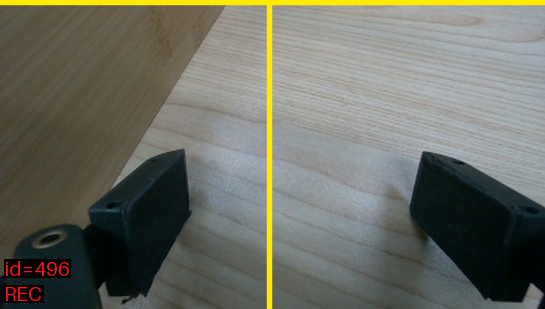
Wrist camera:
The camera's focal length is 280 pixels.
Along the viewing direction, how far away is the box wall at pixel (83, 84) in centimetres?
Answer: 8
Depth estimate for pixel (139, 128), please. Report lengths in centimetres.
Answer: 11
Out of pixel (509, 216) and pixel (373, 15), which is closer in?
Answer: pixel (509, 216)
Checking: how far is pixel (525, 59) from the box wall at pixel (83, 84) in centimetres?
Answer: 19
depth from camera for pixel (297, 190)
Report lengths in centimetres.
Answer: 10
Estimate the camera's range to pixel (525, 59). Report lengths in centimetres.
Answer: 13
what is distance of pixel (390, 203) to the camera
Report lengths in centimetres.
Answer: 10
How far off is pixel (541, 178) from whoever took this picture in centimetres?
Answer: 11
